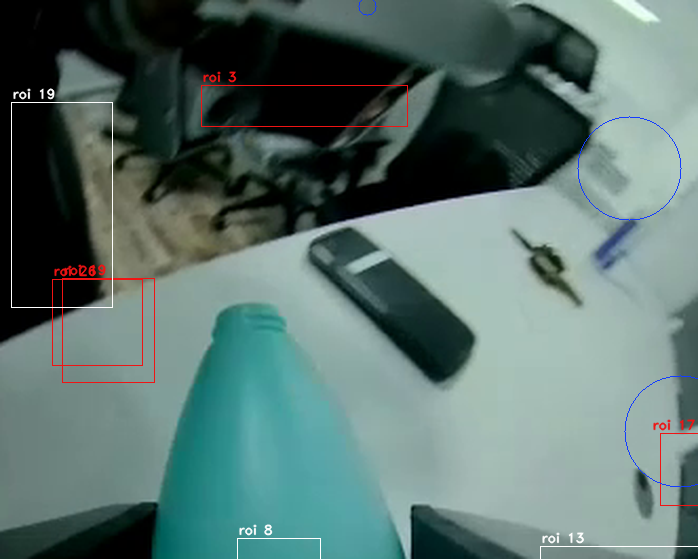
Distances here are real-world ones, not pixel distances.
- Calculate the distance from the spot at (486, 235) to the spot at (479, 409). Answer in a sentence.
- The vector from the spot at (486, 235) to the spot at (479, 409) has a length of 322 millimeters.
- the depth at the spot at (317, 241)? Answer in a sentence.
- In camera coordinates, the spot at (317, 241) has a depth of 298 millimeters.
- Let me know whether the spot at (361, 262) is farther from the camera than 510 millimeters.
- No.
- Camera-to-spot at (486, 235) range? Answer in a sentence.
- From the viewpoint of this photo, the spot at (486, 235) is 498 millimeters away.
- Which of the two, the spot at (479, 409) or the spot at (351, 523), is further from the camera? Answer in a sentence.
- Checking the spot at (479, 409) against the spot at (351, 523), the farther from the camera turns out to be the spot at (479, 409).
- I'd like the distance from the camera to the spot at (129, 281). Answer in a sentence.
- The camera is separated from the spot at (129, 281) by 1170 millimeters.
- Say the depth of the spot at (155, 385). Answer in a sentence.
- The depth of the spot at (155, 385) is 155 millimeters.
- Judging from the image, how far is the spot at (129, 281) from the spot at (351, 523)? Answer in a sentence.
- The straight-line distance between the spot at (129, 281) and the spot at (351, 523) is 1453 millimeters.
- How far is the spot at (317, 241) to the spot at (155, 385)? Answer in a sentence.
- The Euclidean distance from the spot at (317, 241) to the spot at (155, 385) measures 190 millimeters.
